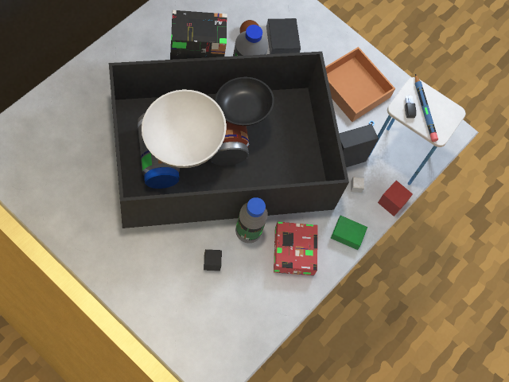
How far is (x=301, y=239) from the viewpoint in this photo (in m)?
1.402

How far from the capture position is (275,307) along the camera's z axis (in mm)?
1380

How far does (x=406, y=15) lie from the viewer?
251.9 centimetres

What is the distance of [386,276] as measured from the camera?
2.158 m

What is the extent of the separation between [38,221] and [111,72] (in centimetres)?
28.6

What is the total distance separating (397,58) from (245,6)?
938mm

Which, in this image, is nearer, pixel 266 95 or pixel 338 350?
pixel 266 95

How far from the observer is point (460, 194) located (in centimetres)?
228.5

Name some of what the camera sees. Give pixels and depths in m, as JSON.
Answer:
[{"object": "box", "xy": [283, 36], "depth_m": 1.575}, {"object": "bowl", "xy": [245, 101], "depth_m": 1.440}]

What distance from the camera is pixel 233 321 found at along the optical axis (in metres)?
1.361

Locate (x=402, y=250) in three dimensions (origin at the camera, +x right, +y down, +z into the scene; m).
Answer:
(0.400, 0.160, 2.194)

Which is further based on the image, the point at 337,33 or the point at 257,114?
the point at 337,33

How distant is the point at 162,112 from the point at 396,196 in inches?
17.35

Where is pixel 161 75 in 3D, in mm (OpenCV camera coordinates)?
(-165, -207, 1446)

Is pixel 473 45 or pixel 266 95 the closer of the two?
pixel 266 95

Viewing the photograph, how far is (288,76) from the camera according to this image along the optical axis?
4.965 ft

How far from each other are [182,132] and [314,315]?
84.7 centimetres

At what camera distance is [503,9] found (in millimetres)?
2575
